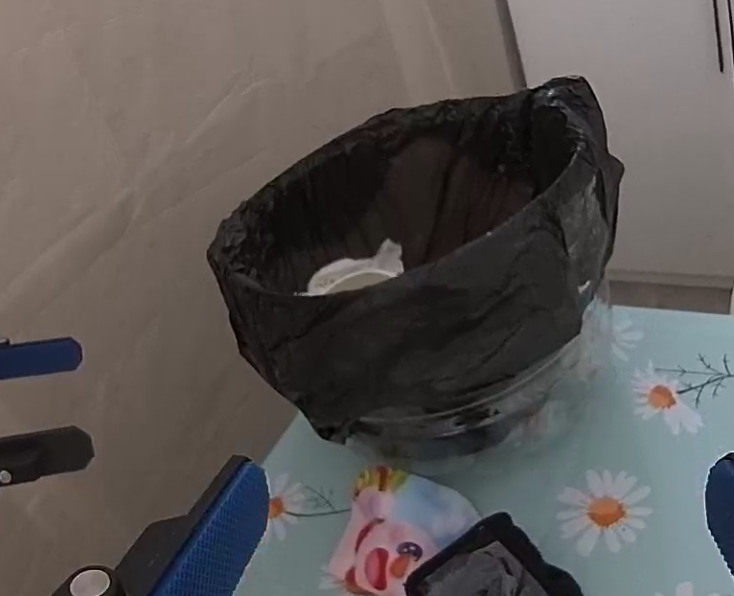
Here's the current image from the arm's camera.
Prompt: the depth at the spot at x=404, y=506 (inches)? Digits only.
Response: 13.4

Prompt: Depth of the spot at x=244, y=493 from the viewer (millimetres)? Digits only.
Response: 106

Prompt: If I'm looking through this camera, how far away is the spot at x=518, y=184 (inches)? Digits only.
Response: 17.0

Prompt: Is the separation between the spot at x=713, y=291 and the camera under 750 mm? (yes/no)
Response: no

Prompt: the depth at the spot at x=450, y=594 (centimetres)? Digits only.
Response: 26.8

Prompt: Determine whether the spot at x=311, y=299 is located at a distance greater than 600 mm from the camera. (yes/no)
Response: no

